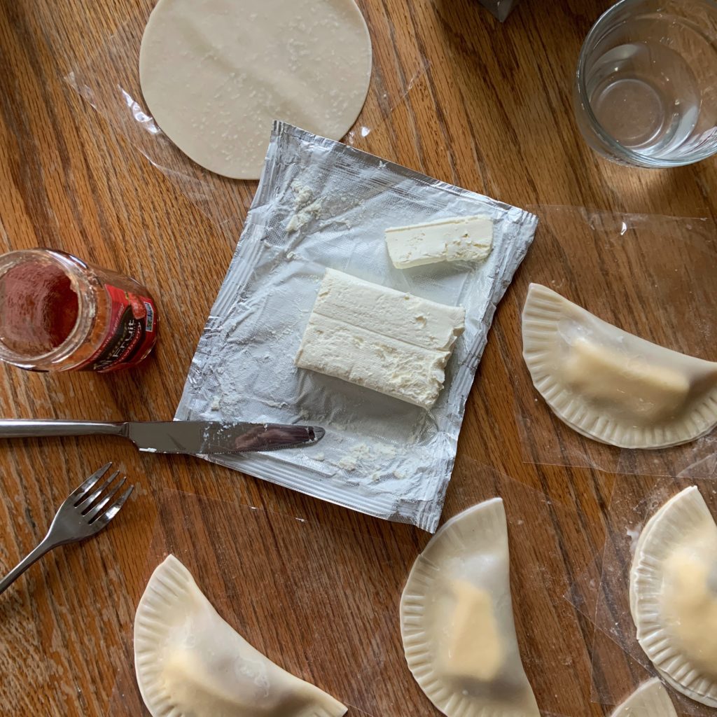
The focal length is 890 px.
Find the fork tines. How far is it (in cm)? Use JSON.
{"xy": [100, 496], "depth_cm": 53.6}
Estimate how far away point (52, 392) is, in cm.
53.9
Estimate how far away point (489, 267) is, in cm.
52.9
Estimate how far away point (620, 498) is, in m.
0.532
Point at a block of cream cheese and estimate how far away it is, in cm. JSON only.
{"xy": [381, 337], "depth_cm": 51.8}
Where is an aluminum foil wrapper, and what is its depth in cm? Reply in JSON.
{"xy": [278, 308], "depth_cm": 53.7}
